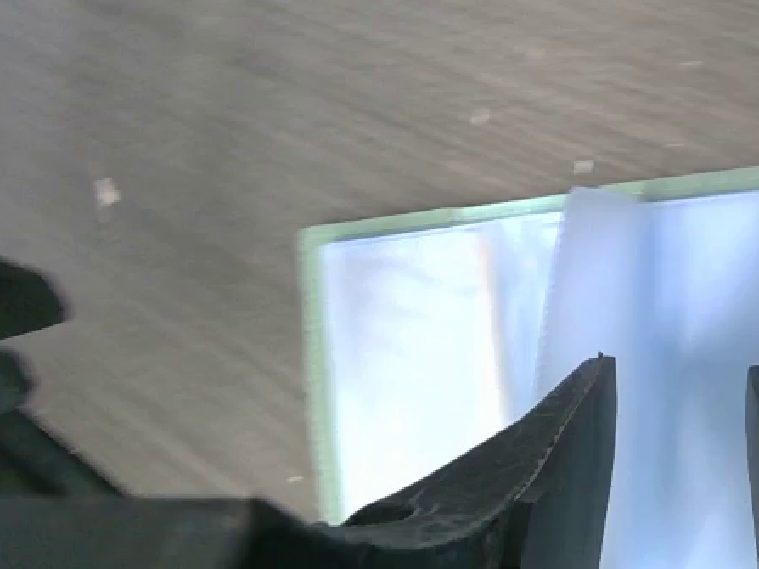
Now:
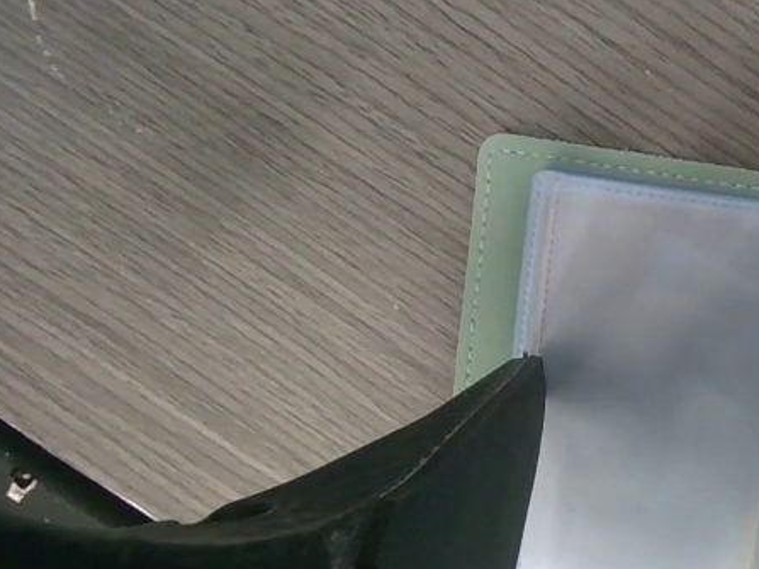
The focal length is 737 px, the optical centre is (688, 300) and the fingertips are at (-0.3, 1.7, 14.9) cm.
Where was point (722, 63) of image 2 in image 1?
[428, 131]
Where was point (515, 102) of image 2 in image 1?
[324, 196]
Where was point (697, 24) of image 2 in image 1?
[409, 110]
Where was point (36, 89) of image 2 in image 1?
[112, 262]
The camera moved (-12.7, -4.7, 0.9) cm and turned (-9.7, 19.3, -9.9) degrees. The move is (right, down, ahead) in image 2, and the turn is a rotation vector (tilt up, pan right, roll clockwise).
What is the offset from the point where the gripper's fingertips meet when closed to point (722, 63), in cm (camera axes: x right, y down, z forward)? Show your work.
In image 1: (428, 131)
Lens distortion: small
With the camera's turn undone = (428, 131) rotated by (9.7, -19.3, 9.9) degrees = (124, -141)
Parallax in x = 124 - 722 = -598 px
Pixels from centre = 124 - 688 = -564 px
Depth = (focal length · move right - pixels from centre · move ahead) / parallax = (737 · (-12.7) - (-564) · 0.9) / (-598) = (-9359.9 - (-507.6)) / (-598) = -8852.3 / (-598) = 14.8 cm
Right of the camera = (x - centre x) · depth / focal length = (722 - 688) · 14.8 / 737 = 0.7 cm
Down from the camera = (y - centre y) · depth / focal length = (63 - 300) · 14.8 / 737 = -4.8 cm
From the fingertips = (right, down, depth) - fingertips = (0.7, -4.8, 14.8) - (-0.3, 1.7, 14.9) = (1.0, -6.5, -0.1) cm
Between the fingers? no
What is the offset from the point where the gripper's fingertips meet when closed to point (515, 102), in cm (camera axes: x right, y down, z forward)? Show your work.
In image 1: (324, 196)
Lens distortion: small
With the camera's turn undone = (324, 196) rotated by (9.7, -19.3, 9.9) degrees = (-51, -97)
Parallax in x = -51 - 515 = -566 px
Pixels from centre = -51 - 688 = -739 px
Depth = (focal length · move right - pixels from centre · move ahead) / parallax = (737 · (-12.7) - (-739) · 0.9) / (-566) = (-9359.9 - (-665.1)) / (-566) = -8694.8 / (-566) = 15.4 cm
Right of the camera = (x - centre x) · depth / focal length = (515 - 688) · 15.4 / 737 = -3.6 cm
Down from the camera = (y - centre y) · depth / focal length = (102 - 300) · 15.4 / 737 = -4.1 cm
From the fingertips = (right, down, depth) - fingertips = (-3.6, -4.1, 15.4) - (-0.3, 1.7, 14.9) = (-3.3, -5.8, 0.5) cm
Between the fingers? no
